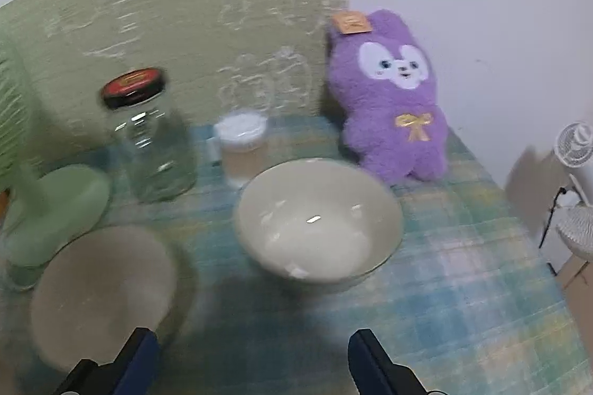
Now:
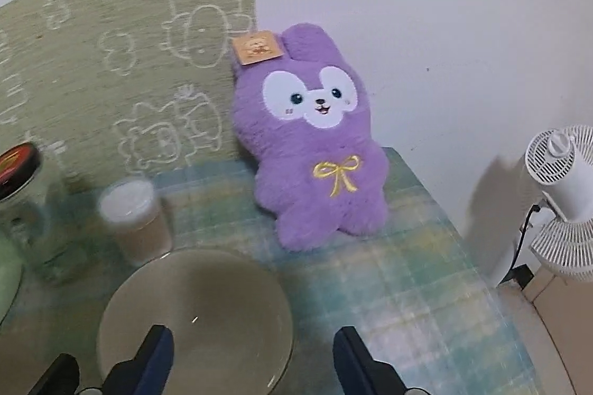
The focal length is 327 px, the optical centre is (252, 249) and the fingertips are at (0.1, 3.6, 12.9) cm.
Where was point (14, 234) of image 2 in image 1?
[134, 139]
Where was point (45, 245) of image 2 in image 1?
[155, 158]
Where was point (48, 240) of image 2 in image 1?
[159, 154]
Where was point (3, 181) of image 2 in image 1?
[129, 93]
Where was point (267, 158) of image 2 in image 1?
[359, 107]
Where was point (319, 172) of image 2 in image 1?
[401, 121]
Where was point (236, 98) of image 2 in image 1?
[334, 59]
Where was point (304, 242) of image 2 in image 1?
[385, 178]
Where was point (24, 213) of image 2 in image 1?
[146, 122]
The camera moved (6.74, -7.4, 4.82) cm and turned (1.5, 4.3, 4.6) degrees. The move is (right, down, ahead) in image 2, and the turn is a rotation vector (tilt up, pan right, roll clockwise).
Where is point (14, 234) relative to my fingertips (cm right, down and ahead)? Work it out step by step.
Same point in image 1: (134, 139)
Lens distortion: too large to triangulate
Estimated depth ≈ 23.2 cm
Right of the camera ≈ -21.1 cm
Down from the camera ≈ -1.3 cm
Offset = (right, down, depth) - fingertips = (-21.1, -1.3, 23.2) - (0.1, 3.6, 12.9) = (-21.2, -4.9, 10.3) cm
Would the fingertips close on that exact spot? no
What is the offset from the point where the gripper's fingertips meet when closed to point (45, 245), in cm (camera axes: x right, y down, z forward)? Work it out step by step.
Same point in image 1: (155, 158)
Lens distortion: too large to triangulate
Estimated depth ≈ 25.6 cm
Right of the camera ≈ -19.1 cm
Down from the camera ≈ -0.3 cm
Offset = (right, down, depth) - fingertips = (-19.1, -0.3, 25.6) - (0.1, 3.6, 12.9) = (-19.2, -3.9, 12.7) cm
Would the fingertips close on that exact spot? no
